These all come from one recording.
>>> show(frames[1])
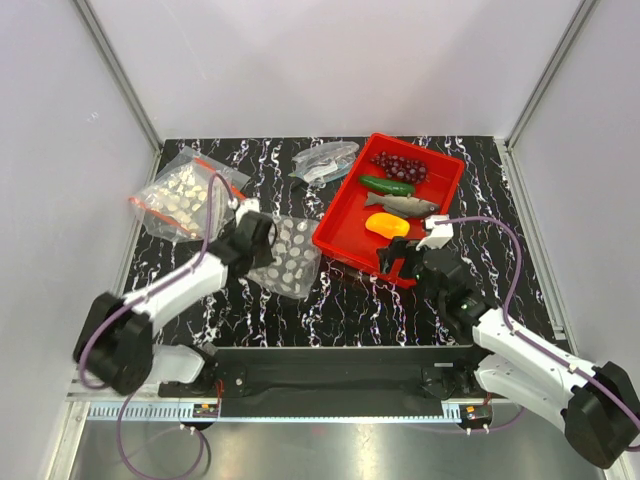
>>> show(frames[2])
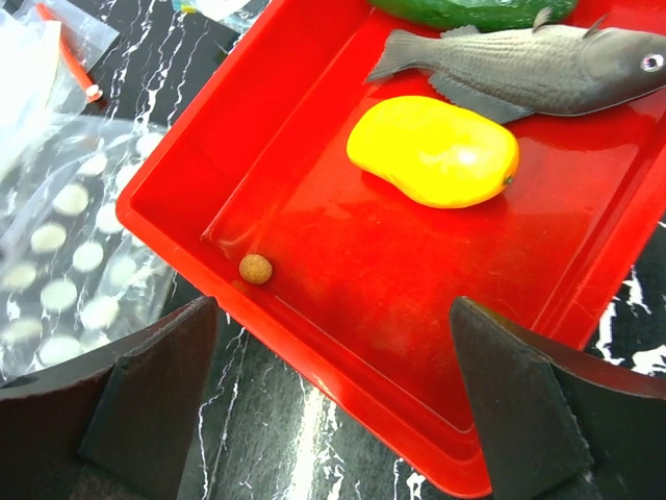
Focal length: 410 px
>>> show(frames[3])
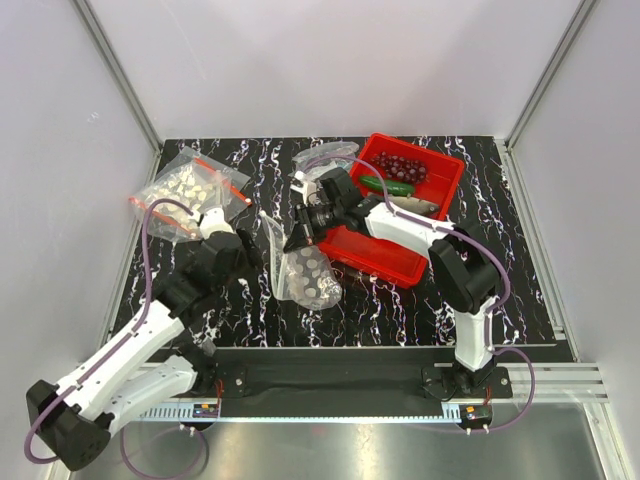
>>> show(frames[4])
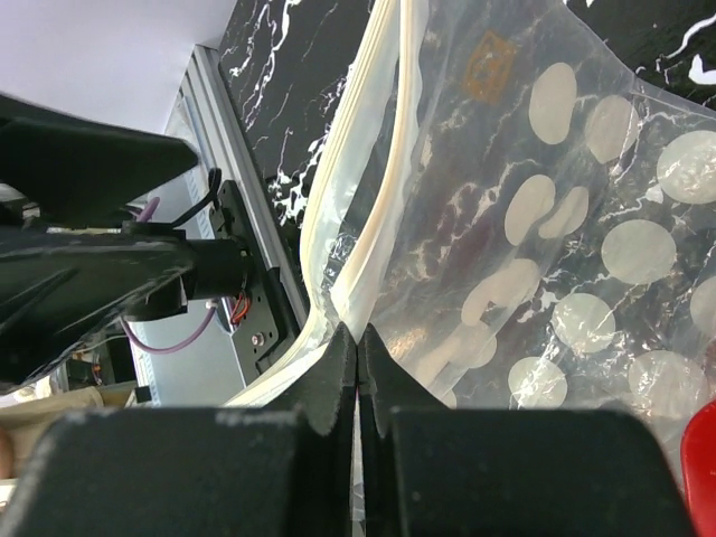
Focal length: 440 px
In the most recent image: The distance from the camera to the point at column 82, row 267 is 144mm.
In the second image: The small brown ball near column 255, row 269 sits 299mm from the camera.
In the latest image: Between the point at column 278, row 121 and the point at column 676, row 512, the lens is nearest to the point at column 676, row 512.
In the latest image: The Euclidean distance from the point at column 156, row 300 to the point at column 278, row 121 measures 202mm.
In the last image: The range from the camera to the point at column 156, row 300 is 378mm.
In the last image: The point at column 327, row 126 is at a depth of 367mm.
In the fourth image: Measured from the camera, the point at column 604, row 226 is 208mm away.
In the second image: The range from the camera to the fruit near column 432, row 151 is 250mm.
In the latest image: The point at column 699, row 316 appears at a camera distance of 183mm.
